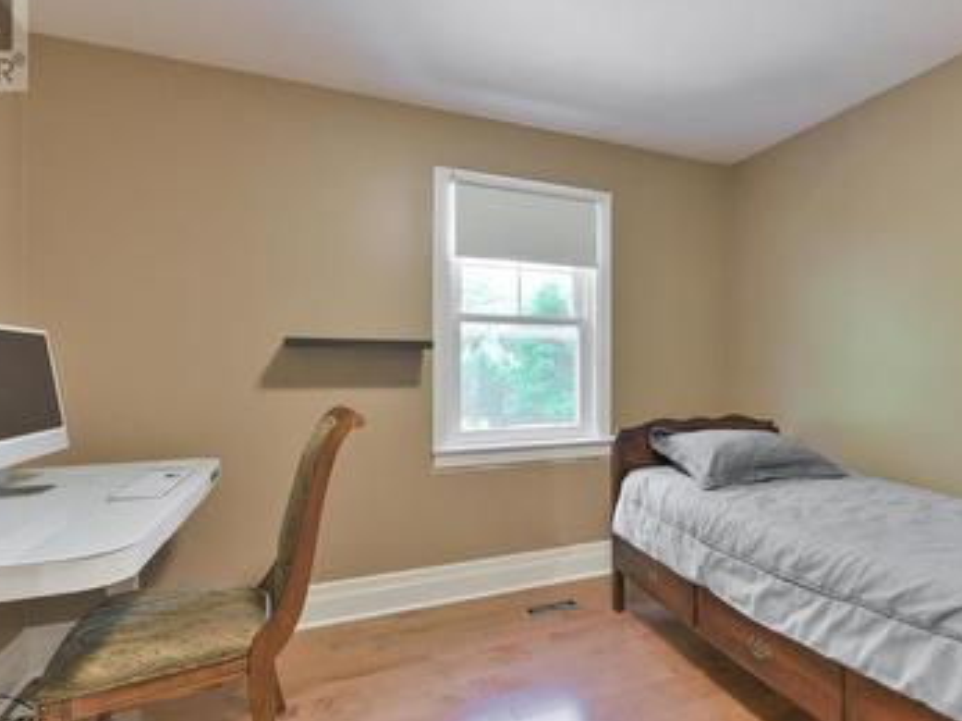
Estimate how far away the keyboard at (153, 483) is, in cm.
175.2
